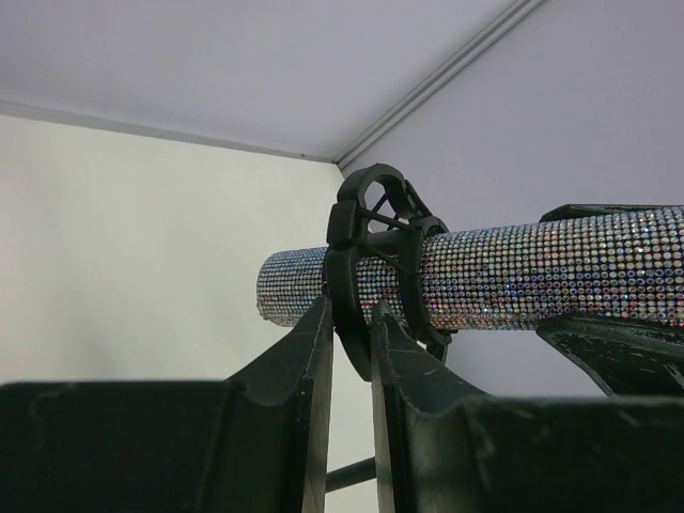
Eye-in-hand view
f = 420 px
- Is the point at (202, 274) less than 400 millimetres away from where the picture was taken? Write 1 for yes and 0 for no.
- 0
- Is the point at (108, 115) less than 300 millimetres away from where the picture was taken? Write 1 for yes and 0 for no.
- 0
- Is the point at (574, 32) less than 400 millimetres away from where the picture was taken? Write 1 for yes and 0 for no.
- 0
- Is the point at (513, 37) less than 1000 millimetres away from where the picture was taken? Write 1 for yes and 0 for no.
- 1
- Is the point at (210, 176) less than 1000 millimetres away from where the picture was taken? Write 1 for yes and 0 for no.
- 1
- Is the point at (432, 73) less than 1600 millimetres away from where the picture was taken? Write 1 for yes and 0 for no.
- 1
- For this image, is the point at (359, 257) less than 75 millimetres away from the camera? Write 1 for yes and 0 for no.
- 0
